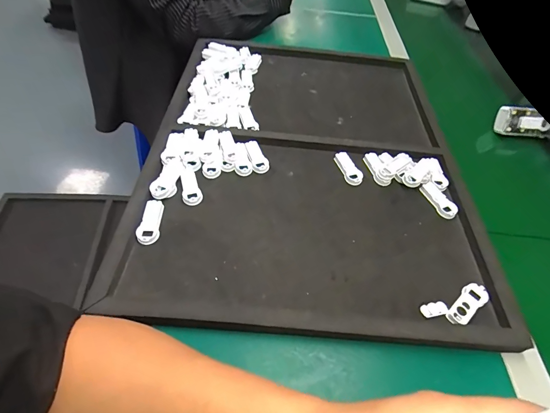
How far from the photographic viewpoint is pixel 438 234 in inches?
15.77

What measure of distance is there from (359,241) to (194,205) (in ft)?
0.669

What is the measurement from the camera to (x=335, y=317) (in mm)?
317

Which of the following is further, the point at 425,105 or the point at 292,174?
the point at 425,105

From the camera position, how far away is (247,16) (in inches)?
25.04

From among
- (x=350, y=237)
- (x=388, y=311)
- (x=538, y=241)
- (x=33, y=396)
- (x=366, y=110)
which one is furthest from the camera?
(x=366, y=110)

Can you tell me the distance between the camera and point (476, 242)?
0.387 m

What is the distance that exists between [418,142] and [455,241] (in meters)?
0.165

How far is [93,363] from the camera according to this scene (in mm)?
239

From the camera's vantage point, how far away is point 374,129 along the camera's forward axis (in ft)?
1.762

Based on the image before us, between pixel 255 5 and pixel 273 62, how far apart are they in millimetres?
137

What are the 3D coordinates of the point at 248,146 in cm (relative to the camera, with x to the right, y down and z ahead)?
(-3.7, -8.4, 45.8)

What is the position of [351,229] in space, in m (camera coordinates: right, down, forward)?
(0.093, 0.028, 0.397)

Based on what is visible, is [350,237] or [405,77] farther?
[405,77]

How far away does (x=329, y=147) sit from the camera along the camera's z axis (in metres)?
0.476

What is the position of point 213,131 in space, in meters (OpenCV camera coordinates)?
(-0.086, -0.105, 0.458)

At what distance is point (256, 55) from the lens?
0.604 meters

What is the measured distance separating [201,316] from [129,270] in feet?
0.317

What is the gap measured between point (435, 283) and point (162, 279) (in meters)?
0.293

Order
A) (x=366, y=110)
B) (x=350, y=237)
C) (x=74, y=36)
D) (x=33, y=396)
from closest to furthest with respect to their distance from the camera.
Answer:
(x=33, y=396)
(x=350, y=237)
(x=366, y=110)
(x=74, y=36)

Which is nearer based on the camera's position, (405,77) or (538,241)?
(538,241)

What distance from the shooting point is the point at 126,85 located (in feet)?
2.489

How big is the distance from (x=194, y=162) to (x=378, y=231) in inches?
9.97
